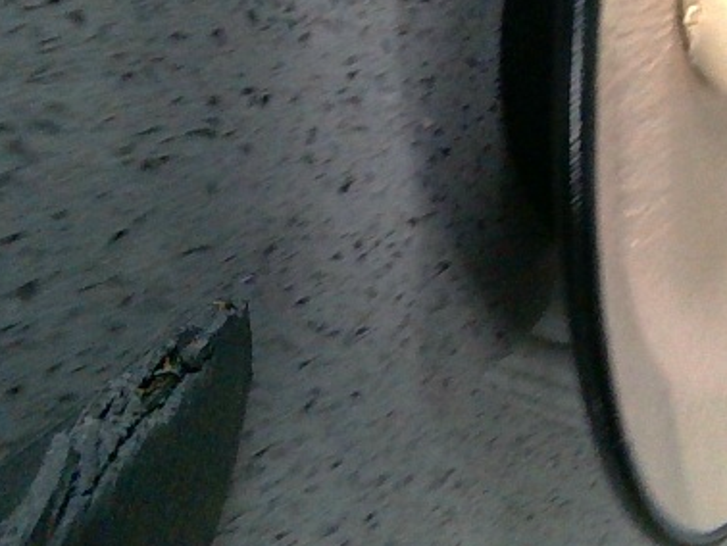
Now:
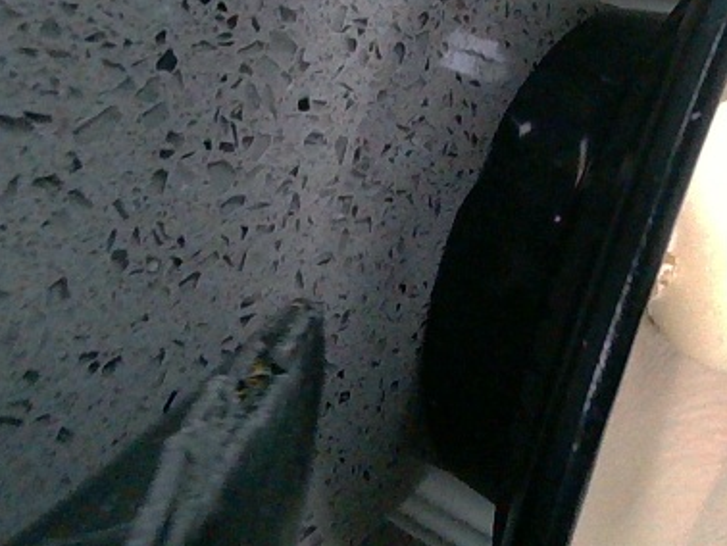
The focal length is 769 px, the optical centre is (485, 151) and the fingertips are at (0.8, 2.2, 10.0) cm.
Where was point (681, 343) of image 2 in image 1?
out of view
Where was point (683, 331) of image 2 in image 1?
[722, 67]
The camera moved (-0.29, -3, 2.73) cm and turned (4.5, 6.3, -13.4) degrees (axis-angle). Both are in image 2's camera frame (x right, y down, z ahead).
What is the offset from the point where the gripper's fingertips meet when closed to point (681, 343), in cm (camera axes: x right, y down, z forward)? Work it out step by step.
Same point in image 1: out of view, so can't triangulate
Depth ≈ 15.6 cm
Right of the camera = (x - centre x) × depth / focal length = (681 - 485) × 15.6 / 769 = 4.0 cm
Down from the camera = (y - centre y) × depth / focal length = (343 - 151) × 15.6 / 769 = 3.9 cm
From the fingertips = (right, down, depth) - fingertips = (4.0, 3.9, 15.6) - (0.8, 2.2, 10.0) = (3.2, 1.7, 5.6) cm
If I closed now, would that point be between the fingertips? no
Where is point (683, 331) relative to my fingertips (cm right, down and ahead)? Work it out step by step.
Same point in image 1: (722, 67)
Lens distortion: small
Corrected for the turn = (722, 67) rotated by (-4.5, -6.3, 13.4) degrees = (638, 174)
Shift in y = 174 - 331 = -157 px
Pixels from centre = 174 - 151 = 23 px
Depth = (focal length × move down - pixels from centre × move ahead) / shift = (769 × (-3) - 23 × 2.73) / (-157) = (-2307 - 62.79) / (-157) = -2369.79 / (-157) = 15.1 cm
Right of the camera = (x - centre x) × depth / focal length = (683 - 485) × 15.1 / 769 = 3.9 cm
Down from the camera = (y - centre y) × depth / focal length = (331 - 151) × 15.1 / 769 = 3.5 cm
From the fingertips = (right, down, depth) - fingertips = (3.9, 3.5, 15.1) - (0.8, 2.2, 10.0) = (3.1, 1.3, 5.1) cm
If I closed now, would that point be between the fingertips? no
